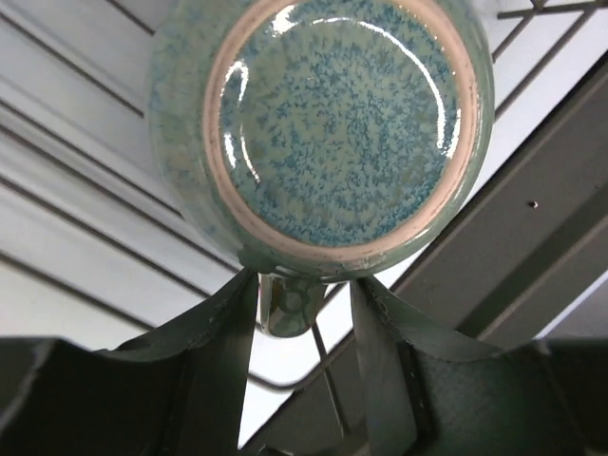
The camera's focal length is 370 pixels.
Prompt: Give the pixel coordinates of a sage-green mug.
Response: 332,123

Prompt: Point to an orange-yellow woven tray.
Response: not in this picture

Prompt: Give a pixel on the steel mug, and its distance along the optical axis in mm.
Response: not in view

